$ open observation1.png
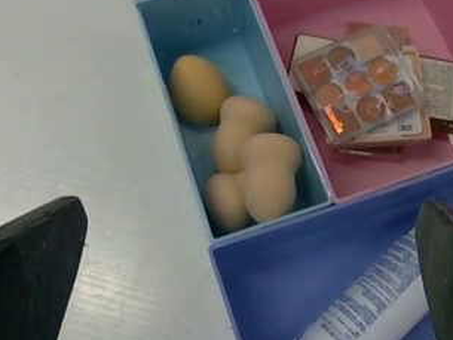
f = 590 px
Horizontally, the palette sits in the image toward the right.
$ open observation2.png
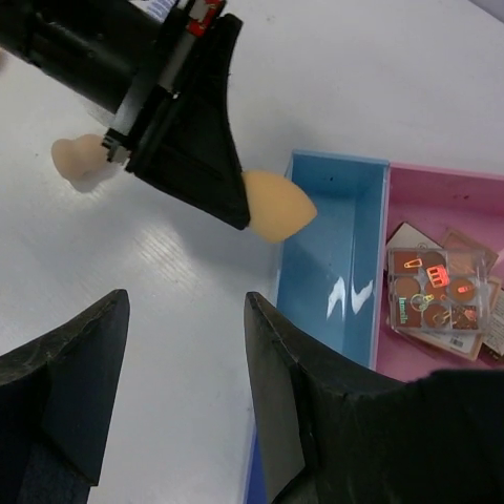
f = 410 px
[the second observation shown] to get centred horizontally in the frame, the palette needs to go left.
